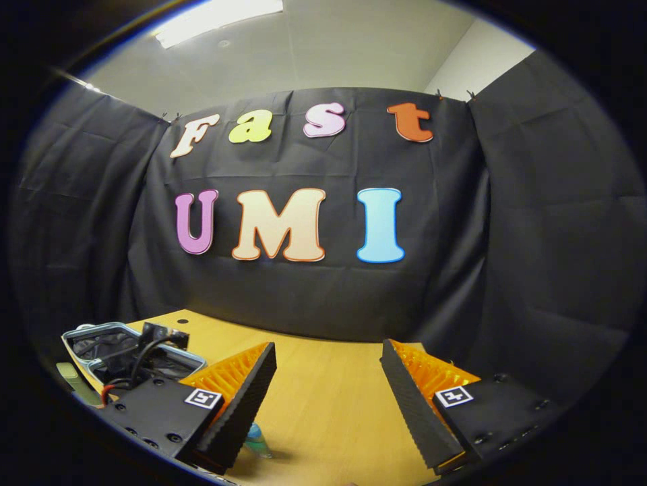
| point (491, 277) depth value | 0.666 m. |
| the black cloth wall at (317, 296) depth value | 0.801 m. |
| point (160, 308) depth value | 0.928 m. |
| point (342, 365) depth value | 0.608 m. |
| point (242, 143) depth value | 0.923 m. |
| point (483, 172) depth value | 0.715 m. |
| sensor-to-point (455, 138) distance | 0.747 m. |
